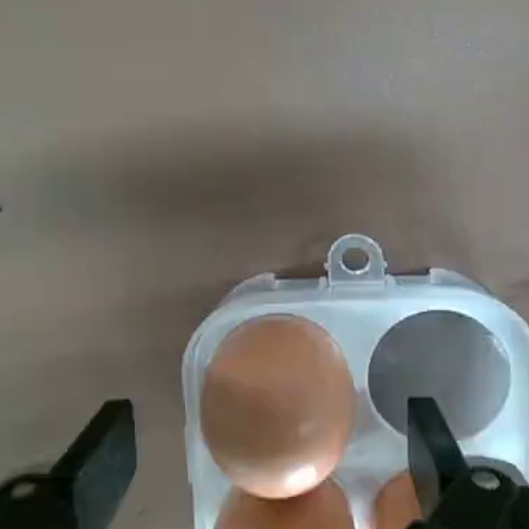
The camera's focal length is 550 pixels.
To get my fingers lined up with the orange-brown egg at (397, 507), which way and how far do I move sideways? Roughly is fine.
3cm to the right

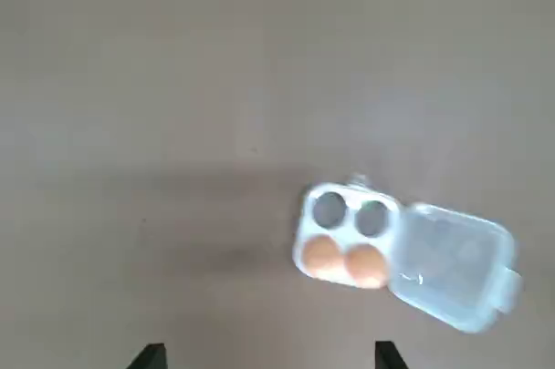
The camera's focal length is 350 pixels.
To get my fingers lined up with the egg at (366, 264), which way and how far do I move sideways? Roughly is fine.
8cm to the right

